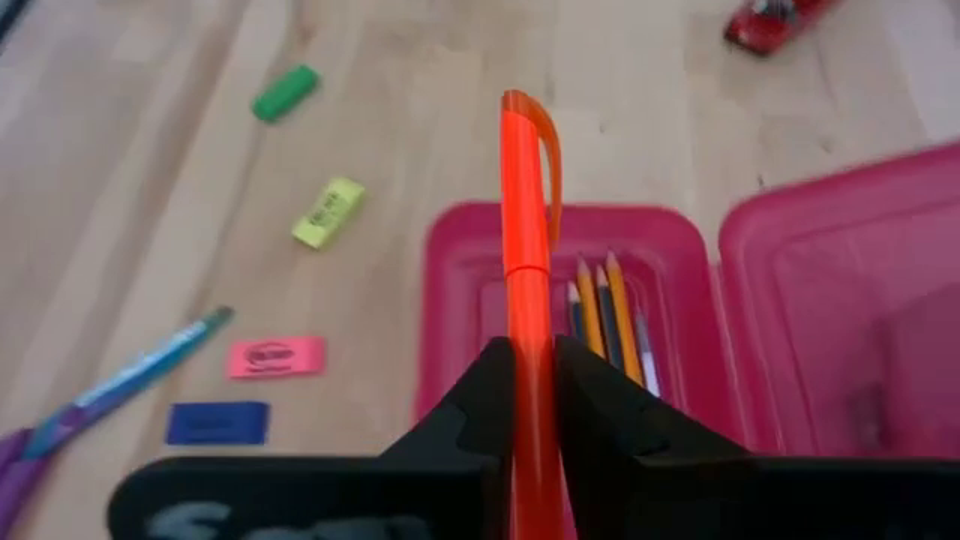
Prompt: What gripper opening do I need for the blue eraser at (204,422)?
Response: ~2.1 centimeters

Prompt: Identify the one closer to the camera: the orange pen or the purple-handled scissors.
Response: The orange pen

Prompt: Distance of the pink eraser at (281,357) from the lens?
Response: ~25.7 centimeters

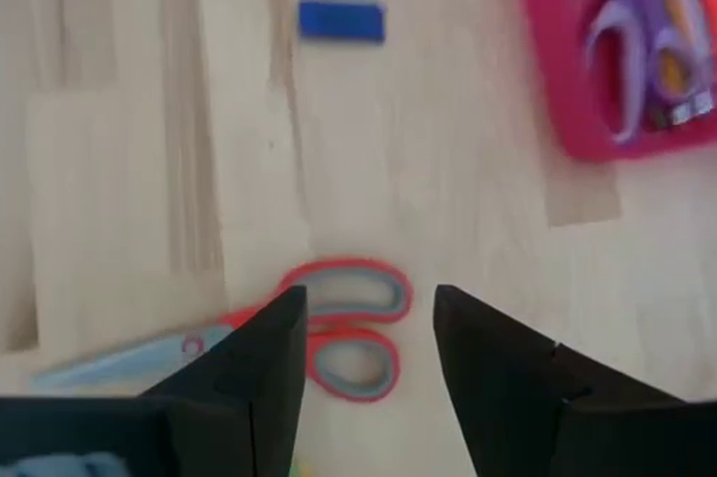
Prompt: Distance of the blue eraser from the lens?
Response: ~25.6 centimeters

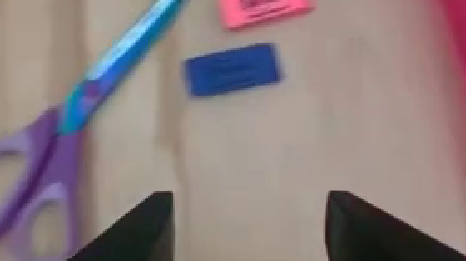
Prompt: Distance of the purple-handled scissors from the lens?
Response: ~28.2 centimeters

